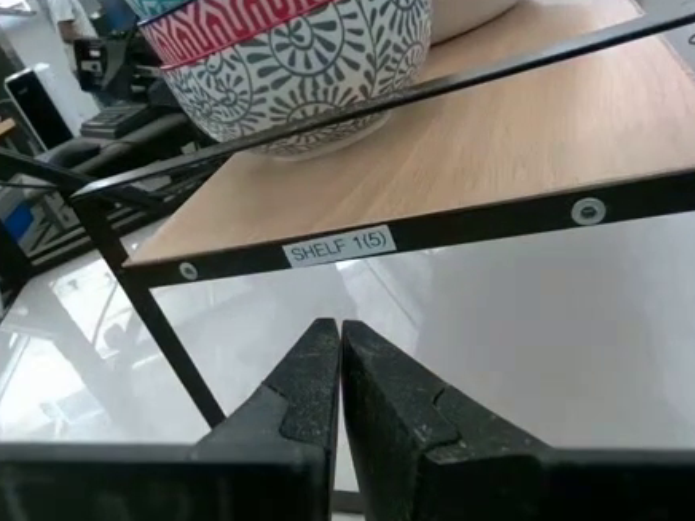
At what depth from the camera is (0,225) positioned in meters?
0.69

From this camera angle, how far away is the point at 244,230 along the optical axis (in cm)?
20.1

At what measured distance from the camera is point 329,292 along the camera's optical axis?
0.40 meters

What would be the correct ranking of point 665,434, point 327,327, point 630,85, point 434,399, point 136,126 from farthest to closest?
point 136,126
point 665,434
point 630,85
point 327,327
point 434,399

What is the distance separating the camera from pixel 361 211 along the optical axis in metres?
0.18

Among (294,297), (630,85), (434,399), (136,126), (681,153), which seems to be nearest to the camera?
(434,399)

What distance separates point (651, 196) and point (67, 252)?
0.73 m

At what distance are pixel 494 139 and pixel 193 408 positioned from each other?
26.0cm

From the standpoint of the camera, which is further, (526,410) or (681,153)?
(526,410)

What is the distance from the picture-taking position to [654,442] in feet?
0.77

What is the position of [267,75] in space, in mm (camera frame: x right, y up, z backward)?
(-28, 63, -174)

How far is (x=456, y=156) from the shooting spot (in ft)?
0.62

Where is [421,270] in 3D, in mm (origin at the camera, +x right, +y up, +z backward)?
(53, -7, -387)

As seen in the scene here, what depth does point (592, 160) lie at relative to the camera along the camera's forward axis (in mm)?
158

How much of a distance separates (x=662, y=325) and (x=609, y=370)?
0.133 ft

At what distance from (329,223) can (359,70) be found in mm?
55

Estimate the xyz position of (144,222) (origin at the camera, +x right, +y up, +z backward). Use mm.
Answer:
(-298, 56, -729)

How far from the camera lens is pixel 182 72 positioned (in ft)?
0.60

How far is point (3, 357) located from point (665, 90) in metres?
0.58

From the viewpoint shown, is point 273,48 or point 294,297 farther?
point 294,297

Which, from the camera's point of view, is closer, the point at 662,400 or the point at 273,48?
the point at 273,48

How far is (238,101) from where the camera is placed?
18.2 cm

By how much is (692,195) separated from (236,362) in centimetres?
29.3
